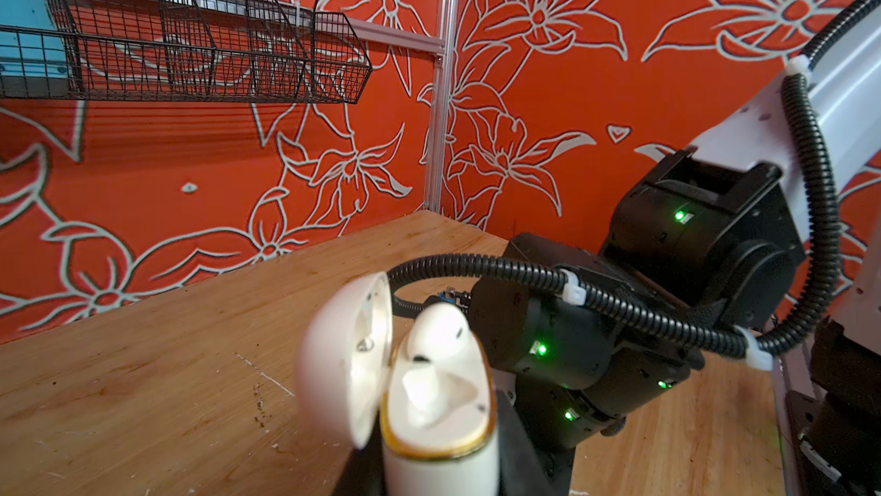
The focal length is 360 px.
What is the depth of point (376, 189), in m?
0.870
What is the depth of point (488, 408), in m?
0.067
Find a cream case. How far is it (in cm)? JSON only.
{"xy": [444, 480], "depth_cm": 5.9}
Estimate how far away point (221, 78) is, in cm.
54.7
